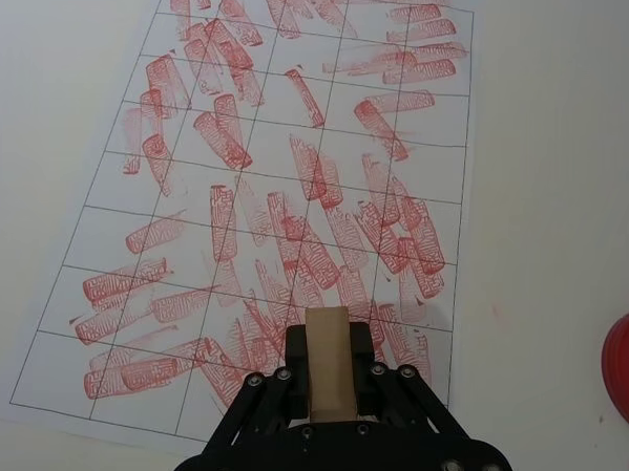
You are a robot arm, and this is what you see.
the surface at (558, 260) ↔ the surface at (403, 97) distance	12.0 cm
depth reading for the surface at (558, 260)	20.9 cm
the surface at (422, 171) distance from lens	22.2 cm
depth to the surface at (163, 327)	20.0 cm
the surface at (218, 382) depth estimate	19.2 cm
